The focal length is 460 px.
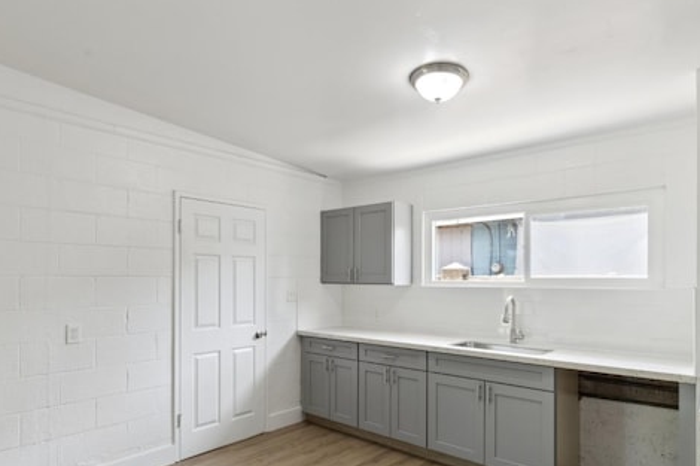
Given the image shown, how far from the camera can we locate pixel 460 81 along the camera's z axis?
8.24 feet

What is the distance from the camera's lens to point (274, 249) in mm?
4294

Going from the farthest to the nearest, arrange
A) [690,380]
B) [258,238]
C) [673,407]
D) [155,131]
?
[258,238]
[155,131]
[673,407]
[690,380]

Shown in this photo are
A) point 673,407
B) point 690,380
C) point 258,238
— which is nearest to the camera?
point 690,380

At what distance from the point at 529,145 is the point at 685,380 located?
1.98 m

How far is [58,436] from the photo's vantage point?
2.79m

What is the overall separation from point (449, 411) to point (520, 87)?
7.34ft

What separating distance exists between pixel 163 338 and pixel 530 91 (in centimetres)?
299

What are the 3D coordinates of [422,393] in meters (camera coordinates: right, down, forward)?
(0.55, 1.24, 3.46)

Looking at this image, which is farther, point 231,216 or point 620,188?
point 231,216

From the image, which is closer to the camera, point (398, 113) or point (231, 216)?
point (398, 113)

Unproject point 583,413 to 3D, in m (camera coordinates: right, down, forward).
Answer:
(1.69, 1.31, 3.25)

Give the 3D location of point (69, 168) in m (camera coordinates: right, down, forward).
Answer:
(-1.80, -0.40, 2.99)

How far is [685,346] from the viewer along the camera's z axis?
2920 mm

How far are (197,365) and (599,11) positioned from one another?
3.39 metres

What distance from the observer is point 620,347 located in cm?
315

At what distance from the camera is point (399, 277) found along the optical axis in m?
4.20

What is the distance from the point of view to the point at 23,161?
280 centimetres

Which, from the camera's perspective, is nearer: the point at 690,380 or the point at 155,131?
the point at 690,380

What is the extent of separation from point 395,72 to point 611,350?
2.40 metres

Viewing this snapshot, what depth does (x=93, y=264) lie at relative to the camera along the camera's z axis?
10.0 feet

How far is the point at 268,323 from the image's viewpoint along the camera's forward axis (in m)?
4.16

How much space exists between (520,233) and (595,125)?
974mm
